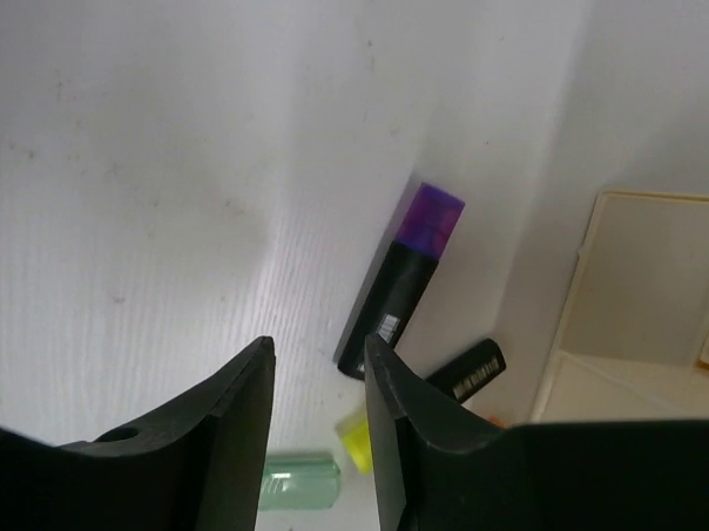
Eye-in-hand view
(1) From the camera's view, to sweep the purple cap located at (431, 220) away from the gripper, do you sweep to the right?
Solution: yes
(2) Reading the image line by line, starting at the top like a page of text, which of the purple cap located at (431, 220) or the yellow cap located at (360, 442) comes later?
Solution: the yellow cap
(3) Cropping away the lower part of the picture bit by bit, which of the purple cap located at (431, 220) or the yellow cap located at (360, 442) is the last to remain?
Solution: the purple cap
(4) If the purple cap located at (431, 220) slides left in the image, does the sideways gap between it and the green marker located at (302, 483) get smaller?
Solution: yes
